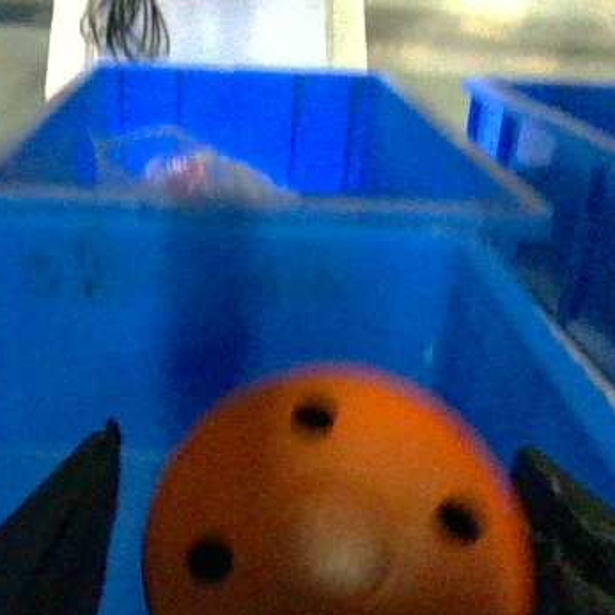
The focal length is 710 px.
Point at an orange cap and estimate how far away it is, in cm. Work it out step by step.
Location: (339, 543)
Edge pixels: (144, 537), (529, 537)
Span in pixels = 529 − 144 = 385 px
Real span ≈ 4.2 cm
Distance from the camera = focal length × real span / span in pixels = 710 × 4.2 / 385 = 7.7 cm
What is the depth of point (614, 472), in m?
0.22
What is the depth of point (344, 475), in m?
0.07
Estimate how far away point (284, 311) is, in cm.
40.0
